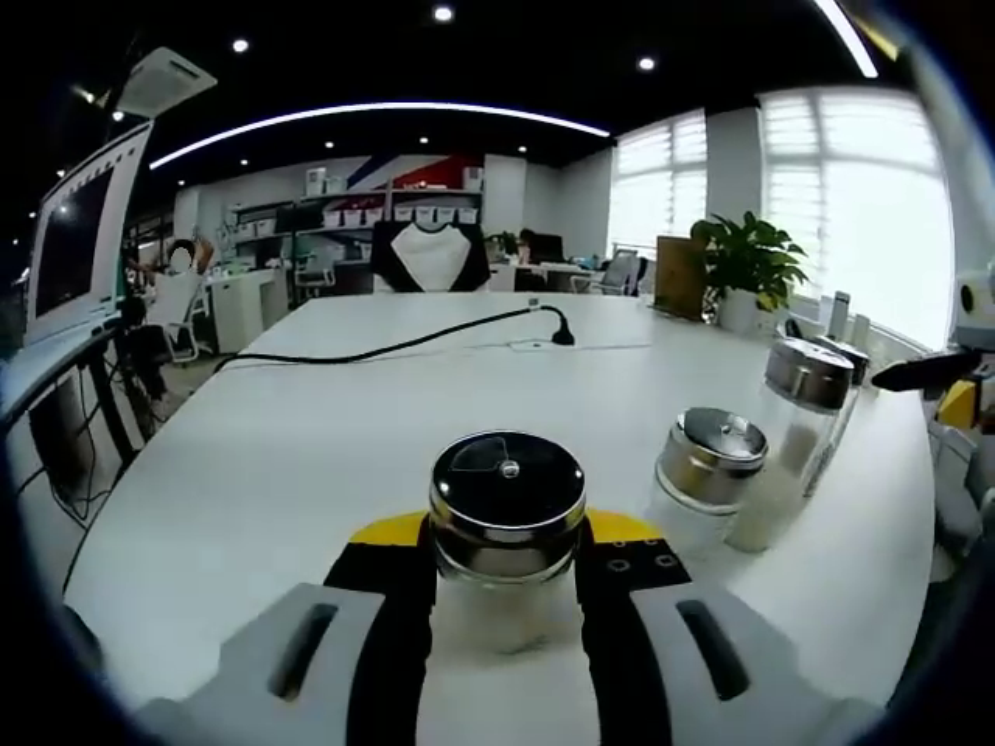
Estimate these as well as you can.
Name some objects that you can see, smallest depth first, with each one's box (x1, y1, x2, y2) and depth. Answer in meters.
green potted plant: [690, 211, 808, 333], 0.685 m
black and white chair: [370, 222, 490, 292], 1.089 m
gray office chair: [571, 249, 639, 295], 2.623 m
computer monitor: [529, 233, 564, 264], 3.176 m
white storage bin: [236, 222, 257, 241], 3.437 m
white storage bin: [342, 210, 362, 227], 4.116 m
white storage bin: [415, 207, 435, 224], 4.350 m

